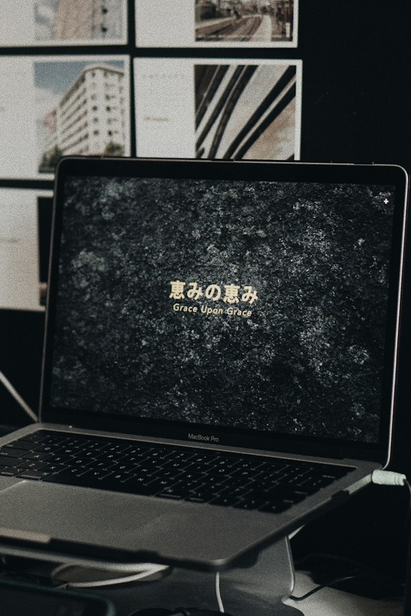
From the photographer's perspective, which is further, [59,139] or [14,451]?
[59,139]

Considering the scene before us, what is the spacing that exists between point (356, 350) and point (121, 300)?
0.89 ft

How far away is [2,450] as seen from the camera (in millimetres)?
1228

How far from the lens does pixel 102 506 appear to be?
107cm

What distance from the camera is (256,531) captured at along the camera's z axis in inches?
39.2

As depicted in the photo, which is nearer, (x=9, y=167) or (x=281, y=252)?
(x=281, y=252)

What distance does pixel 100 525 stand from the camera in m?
1.03

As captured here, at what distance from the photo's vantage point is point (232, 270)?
47.8 inches

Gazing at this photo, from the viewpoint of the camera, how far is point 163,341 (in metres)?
1.24

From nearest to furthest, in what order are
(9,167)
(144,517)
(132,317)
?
(144,517)
(132,317)
(9,167)

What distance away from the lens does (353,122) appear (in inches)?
50.8

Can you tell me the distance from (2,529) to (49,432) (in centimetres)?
26

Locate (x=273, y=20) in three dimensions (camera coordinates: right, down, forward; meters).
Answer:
(0.08, -0.33, 1.31)

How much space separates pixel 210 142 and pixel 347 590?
54 cm

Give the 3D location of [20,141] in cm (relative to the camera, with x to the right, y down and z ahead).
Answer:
(-24, -22, 149)

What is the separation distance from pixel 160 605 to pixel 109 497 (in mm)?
161

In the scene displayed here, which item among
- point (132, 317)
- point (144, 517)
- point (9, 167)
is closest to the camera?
point (144, 517)

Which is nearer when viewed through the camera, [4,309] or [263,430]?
[263,430]

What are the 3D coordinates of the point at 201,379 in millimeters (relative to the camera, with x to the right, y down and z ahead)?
(-4, 77, 1227)

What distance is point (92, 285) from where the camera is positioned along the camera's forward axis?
1275mm

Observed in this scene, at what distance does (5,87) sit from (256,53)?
360 mm

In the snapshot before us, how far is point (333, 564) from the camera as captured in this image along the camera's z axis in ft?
4.37

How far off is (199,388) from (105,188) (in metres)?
0.25
